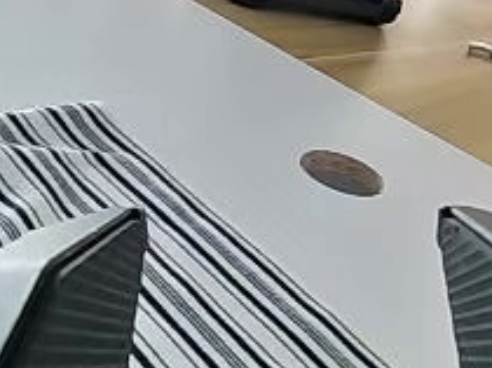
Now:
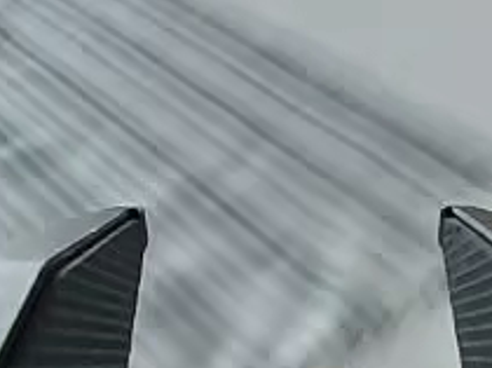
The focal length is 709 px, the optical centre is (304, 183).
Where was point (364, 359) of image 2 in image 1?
out of view
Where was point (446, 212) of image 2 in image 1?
on the gripper
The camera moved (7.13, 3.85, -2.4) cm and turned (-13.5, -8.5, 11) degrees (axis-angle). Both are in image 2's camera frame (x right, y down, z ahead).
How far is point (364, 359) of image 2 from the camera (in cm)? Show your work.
In image 1: out of view, so can't triangulate
Depth by eye ≈ 19.0 cm
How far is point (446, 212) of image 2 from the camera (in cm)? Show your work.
In image 1: it moves with the camera, so can't triangulate
Depth by eye ≈ 10.3 cm
